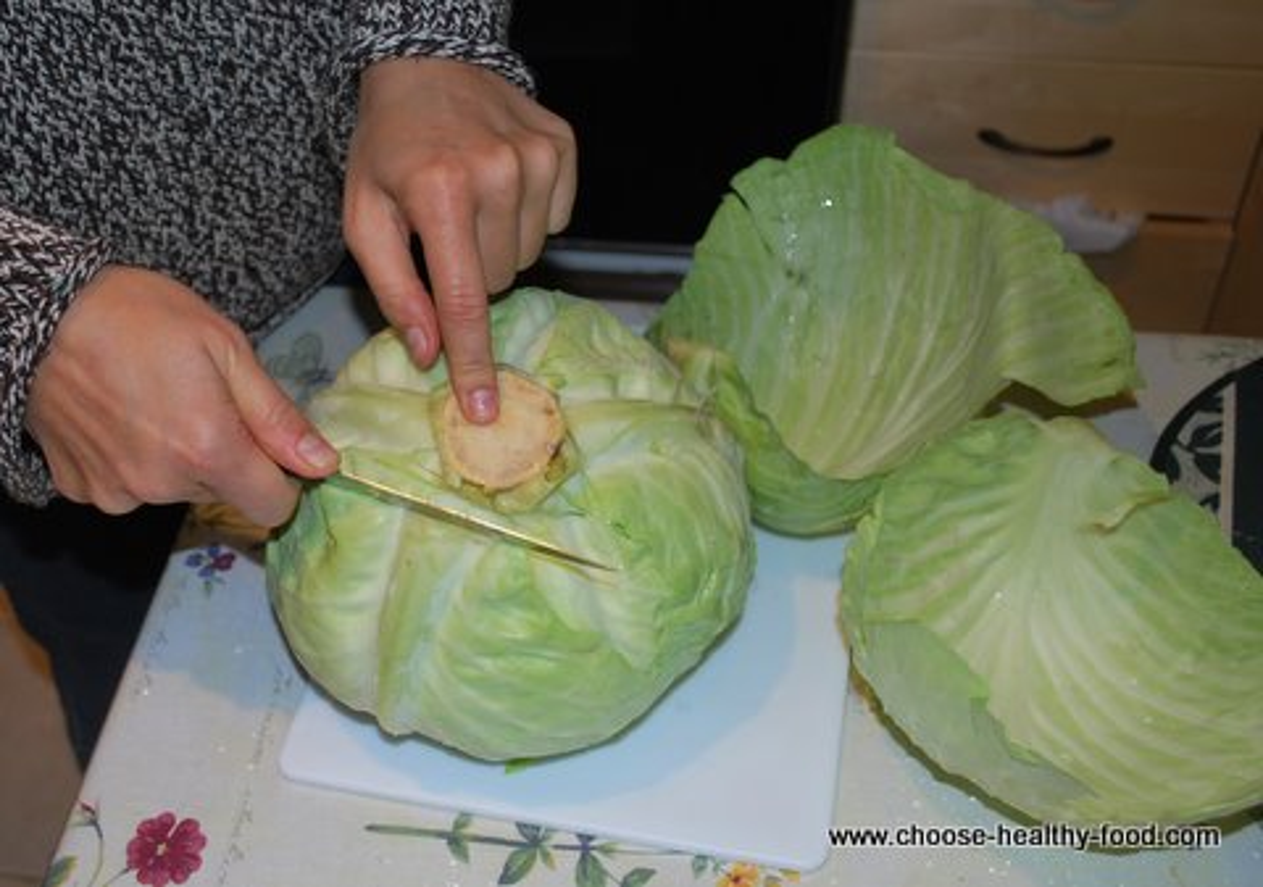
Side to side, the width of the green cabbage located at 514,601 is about 22.4cm.
